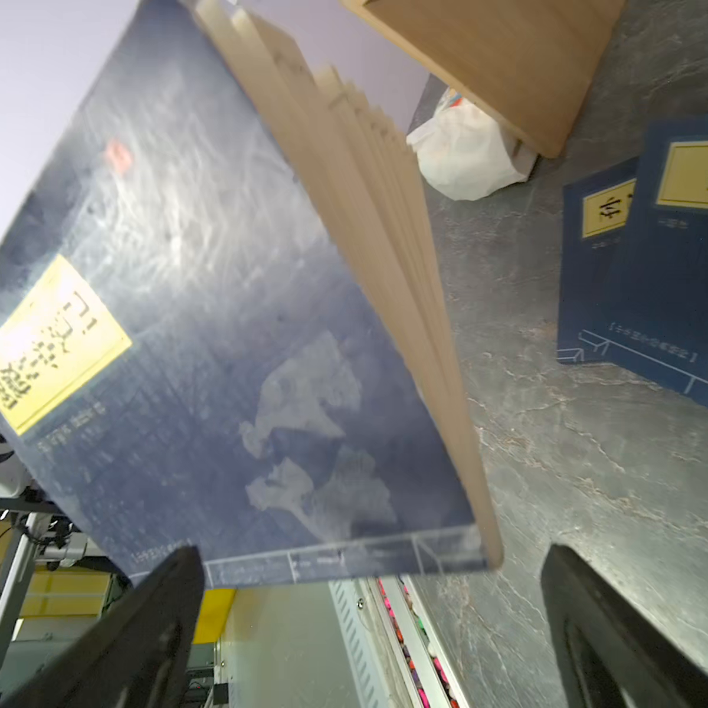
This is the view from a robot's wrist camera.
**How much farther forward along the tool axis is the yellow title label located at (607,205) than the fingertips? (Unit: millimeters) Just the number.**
222

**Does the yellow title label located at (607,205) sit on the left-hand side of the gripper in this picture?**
No

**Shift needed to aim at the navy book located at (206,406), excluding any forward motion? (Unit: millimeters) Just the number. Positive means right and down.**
-46, -20

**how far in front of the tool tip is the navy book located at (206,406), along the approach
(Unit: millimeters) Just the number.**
33

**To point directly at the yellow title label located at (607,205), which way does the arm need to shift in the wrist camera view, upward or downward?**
up

